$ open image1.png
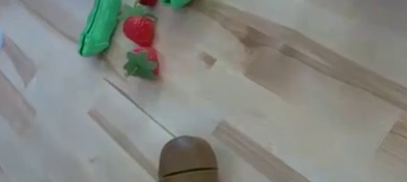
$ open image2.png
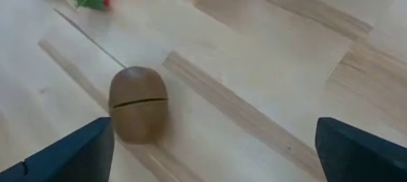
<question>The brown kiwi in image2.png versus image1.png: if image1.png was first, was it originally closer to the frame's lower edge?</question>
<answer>yes</answer>
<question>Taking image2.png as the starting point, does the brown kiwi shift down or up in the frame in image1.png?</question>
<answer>down</answer>
